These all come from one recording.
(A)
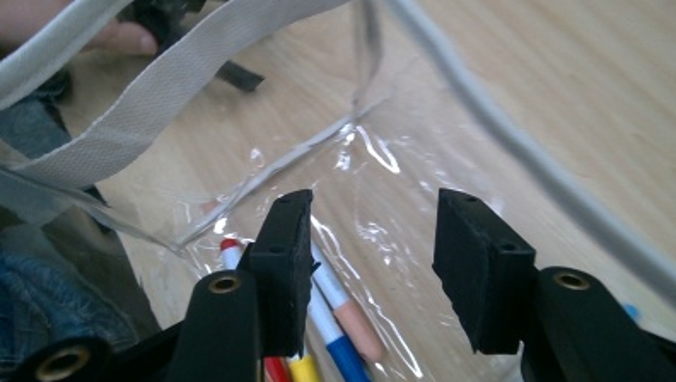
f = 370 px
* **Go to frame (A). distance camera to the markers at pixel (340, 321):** 26.9 cm.
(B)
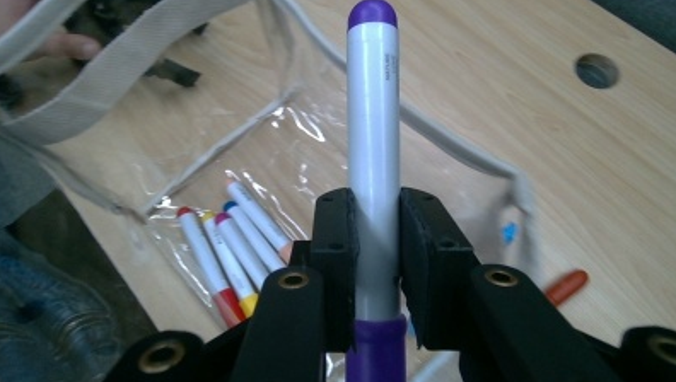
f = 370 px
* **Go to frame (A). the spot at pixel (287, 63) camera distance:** 36.5 cm.
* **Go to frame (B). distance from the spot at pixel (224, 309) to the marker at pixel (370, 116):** 24.9 cm.
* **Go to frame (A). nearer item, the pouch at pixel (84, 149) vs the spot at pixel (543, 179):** The pouch at pixel (84, 149).
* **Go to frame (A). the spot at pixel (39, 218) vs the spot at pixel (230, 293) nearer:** The spot at pixel (230, 293).
